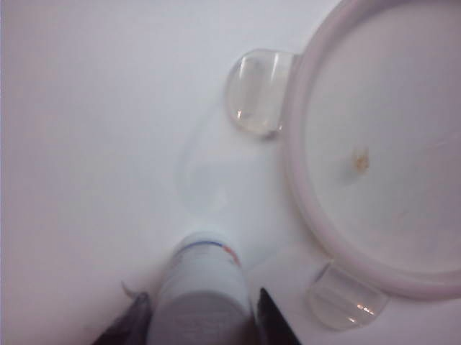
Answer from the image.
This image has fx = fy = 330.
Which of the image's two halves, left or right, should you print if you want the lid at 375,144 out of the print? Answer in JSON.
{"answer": "left"}
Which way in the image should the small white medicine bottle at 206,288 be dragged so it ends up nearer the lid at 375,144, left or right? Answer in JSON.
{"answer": "right"}
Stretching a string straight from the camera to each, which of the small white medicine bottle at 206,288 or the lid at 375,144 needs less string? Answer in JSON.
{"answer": "the small white medicine bottle"}
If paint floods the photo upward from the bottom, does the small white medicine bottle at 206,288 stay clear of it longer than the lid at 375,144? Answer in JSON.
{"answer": "no"}
